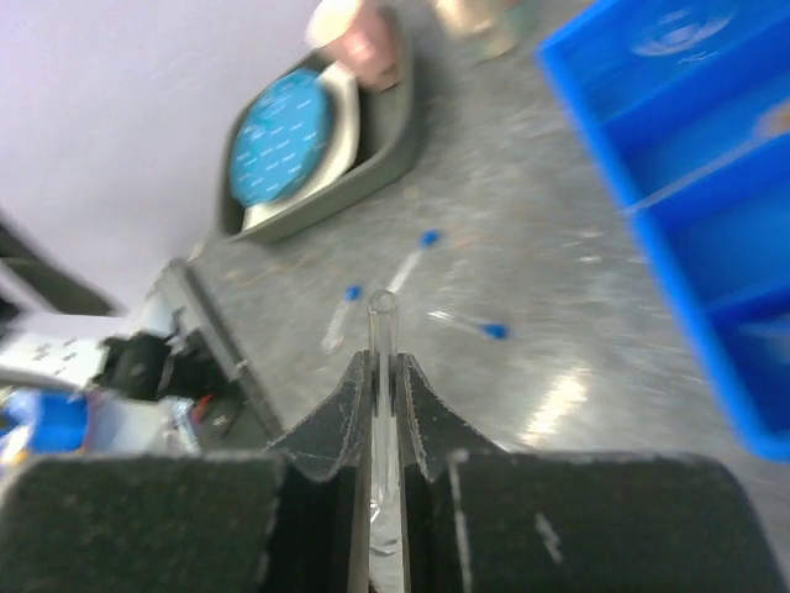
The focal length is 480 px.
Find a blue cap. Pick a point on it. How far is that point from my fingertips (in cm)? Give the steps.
Where the fingertips would meet: at (386, 365), depth ≈ 14.9 cm
Blue cap: at (280, 141), depth ≈ 67.8 cm
Ahead = object depth − fingertip depth = 67.8 − 14.9 = 52.9 cm
Right of the fingertips ≈ -15.6 cm
Down from the fingertips ≈ -24.0 cm
Straight-line distance = √(ahead² + right² + down²) = √(52.9² + (-15.6)² + (-24.0)²) = 60.1 cm
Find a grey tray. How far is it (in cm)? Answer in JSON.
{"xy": [368, 172], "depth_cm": 53.9}
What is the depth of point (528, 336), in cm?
42.4
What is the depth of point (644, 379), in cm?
35.8
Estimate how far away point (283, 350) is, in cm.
62.4
